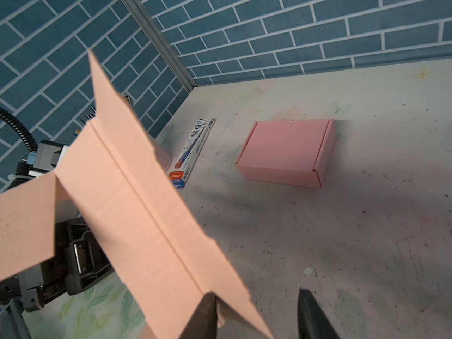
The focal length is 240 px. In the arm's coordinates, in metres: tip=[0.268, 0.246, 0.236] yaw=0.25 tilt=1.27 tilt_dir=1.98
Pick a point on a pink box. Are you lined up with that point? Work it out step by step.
Pink box: pixel (286, 151)
Spot straight below the gripper: (251, 303)
Gap right in the picture ≈ -0.020 m (as if seen from straight overhead; perspective puts the point's pixel right of the landing spot)
Gap up in the picture ≈ 0.262 m
Picture right, in the arm's axes = (cos(yaw), sin(yaw)) = (cos(0.25), sin(0.25)) = (0.969, 0.247)
Picture up, in the arm's axes = (-sin(yaw), cos(yaw)) = (-0.247, 0.969)
Move = gap right × picture right + gap up × picture up = -0.020 × (0.969, 0.247) + 0.262 × (-0.247, 0.969) = (-0.084, 0.249) m
New position = tip + move = (0.268, 0.246) + (-0.084, 0.249) = (0.184, 0.495) m
Length of the move = √((-0.084)² + 0.249²) = 0.263 m
Lined up (within 0.02 m)? 0.263 ≥ 0.02, so no
